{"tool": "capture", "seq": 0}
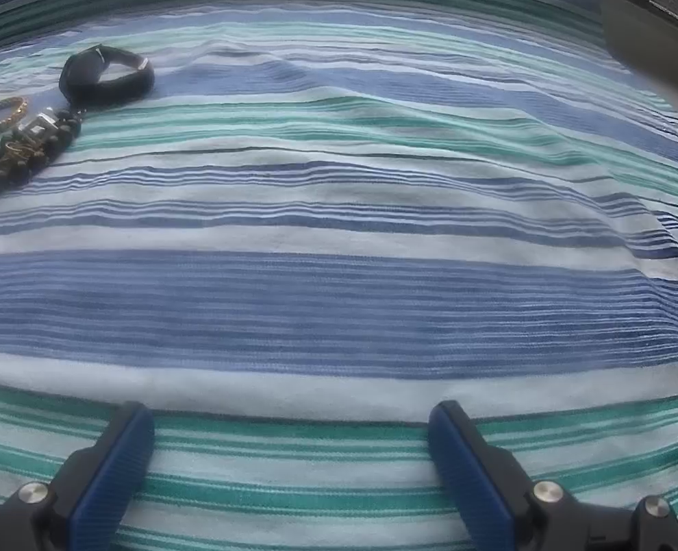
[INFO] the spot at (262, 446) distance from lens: 11.1 cm.
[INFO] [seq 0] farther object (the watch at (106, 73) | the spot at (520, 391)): The watch at (106, 73).
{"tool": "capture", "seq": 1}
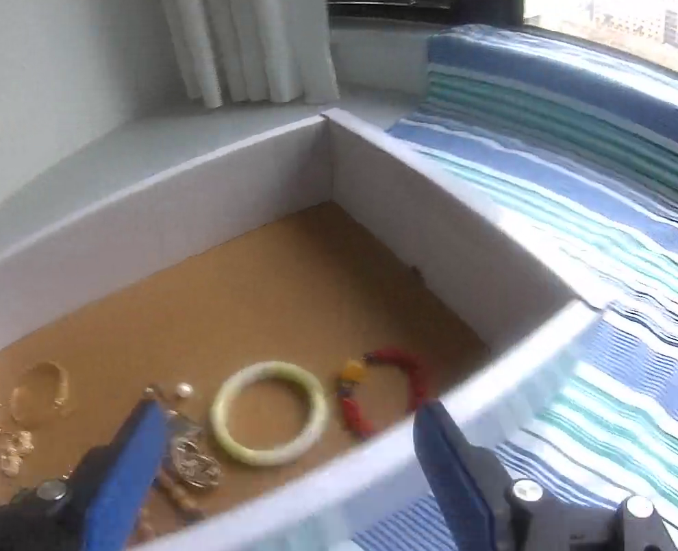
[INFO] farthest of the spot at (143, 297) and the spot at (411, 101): The spot at (411, 101).
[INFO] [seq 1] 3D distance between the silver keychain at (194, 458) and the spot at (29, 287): 23.8 cm.
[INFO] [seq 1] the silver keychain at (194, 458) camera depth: 25.1 cm.
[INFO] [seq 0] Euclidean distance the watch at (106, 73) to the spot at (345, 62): 19.3 cm.
